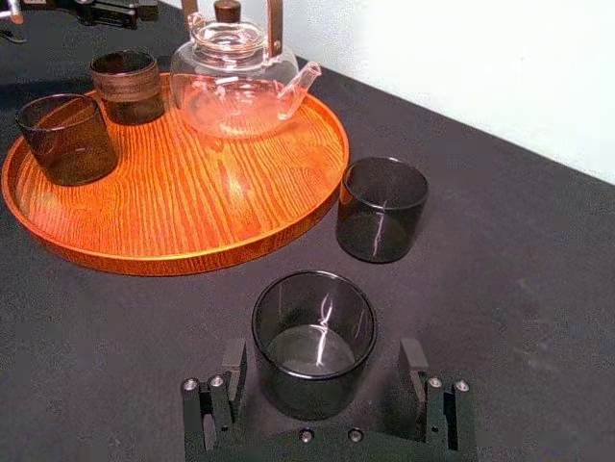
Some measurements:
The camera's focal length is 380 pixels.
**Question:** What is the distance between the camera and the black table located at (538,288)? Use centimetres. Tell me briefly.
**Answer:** The estimated depth of the black table located at (538,288) from the camera is 28.8 cm.

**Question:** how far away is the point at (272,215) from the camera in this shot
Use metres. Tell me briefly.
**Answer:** In camera coordinates, the point at (272,215) has a depth of 0.328 m.

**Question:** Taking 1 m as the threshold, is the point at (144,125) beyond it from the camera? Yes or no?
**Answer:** No.

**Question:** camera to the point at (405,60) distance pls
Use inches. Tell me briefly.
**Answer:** In this image, the depth of the point at (405,60) is roughly 19.3 in.

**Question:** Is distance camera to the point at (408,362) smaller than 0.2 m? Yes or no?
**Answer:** Yes.

